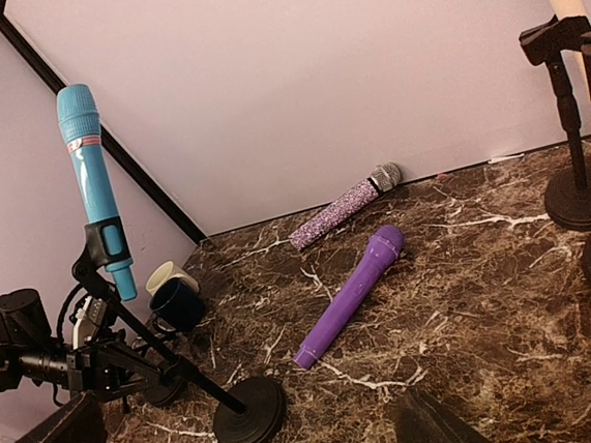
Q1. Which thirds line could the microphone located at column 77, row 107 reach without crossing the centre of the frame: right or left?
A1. Left.

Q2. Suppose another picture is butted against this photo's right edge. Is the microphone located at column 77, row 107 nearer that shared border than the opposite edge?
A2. No.

